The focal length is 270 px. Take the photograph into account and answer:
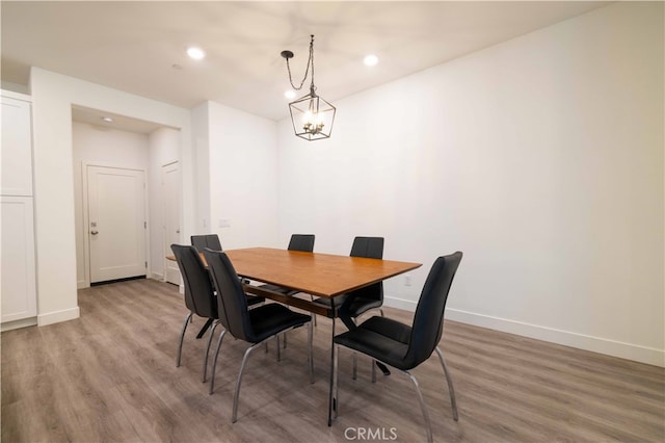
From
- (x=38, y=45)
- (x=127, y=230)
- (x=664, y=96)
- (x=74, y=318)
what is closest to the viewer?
(x=664, y=96)

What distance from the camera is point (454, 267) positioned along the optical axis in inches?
55.6

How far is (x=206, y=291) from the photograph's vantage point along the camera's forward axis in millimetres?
2006

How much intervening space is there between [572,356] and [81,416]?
3531mm

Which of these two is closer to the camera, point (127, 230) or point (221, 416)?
point (221, 416)

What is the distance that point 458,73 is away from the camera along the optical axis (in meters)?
2.97

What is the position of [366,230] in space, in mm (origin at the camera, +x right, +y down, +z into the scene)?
(461, 121, 3748)

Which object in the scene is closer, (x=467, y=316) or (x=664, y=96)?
(x=664, y=96)

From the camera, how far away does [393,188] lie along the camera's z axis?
3.47 metres

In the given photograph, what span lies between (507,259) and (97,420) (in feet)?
11.2

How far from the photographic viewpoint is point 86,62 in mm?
2965

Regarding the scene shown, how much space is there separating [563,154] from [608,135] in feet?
0.99

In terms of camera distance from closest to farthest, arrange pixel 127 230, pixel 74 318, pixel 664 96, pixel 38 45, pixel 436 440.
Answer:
pixel 436 440, pixel 664 96, pixel 38 45, pixel 74 318, pixel 127 230

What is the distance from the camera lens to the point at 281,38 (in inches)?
101

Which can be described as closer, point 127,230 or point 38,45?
point 38,45

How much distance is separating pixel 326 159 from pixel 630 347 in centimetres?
370

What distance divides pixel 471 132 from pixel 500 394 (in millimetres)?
2385

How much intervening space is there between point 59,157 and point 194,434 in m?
3.47

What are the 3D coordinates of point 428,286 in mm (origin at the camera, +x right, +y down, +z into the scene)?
(442, 299, 1264)

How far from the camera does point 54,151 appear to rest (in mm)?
3117

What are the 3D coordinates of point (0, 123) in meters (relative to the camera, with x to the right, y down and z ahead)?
(-3.39, -1.00, 2.81)

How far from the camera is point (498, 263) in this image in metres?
2.79

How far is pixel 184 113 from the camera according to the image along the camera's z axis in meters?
4.27
